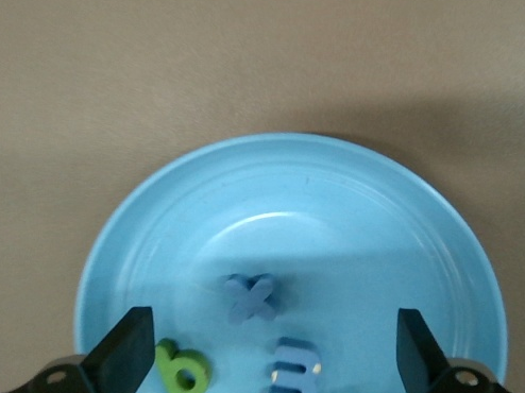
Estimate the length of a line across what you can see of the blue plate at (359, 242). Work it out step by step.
Actual size: about 18.7 cm
Edge pixels: (82, 279), (495, 279)
Size in the image = 495 - 82 = 413 px
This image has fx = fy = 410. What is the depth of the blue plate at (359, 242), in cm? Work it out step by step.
Distance from the camera = focal length * actual size / size in the image = 410 * 18.7 / 413 = 18.6 cm
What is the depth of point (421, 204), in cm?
18.3
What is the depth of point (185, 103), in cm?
20.6
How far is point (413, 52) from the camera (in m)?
0.20
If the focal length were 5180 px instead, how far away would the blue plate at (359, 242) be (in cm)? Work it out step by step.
Distance from the camera = focal length * actual size / size in the image = 5180 * 18.7 / 413 = 234.5 cm
